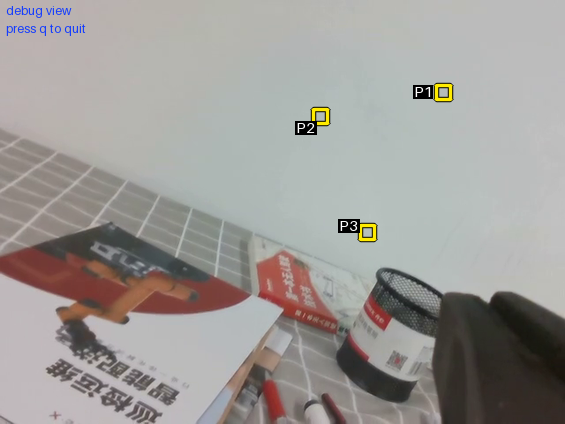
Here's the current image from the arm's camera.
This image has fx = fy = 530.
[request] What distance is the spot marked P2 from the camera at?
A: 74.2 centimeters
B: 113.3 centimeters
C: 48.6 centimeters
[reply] A
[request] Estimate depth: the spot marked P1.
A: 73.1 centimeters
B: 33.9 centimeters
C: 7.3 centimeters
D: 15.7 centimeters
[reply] A
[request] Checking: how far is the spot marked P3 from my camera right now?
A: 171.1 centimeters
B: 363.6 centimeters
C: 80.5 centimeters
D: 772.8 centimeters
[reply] C
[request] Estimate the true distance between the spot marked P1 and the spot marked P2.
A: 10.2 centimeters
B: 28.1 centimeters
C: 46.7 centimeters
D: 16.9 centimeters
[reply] D
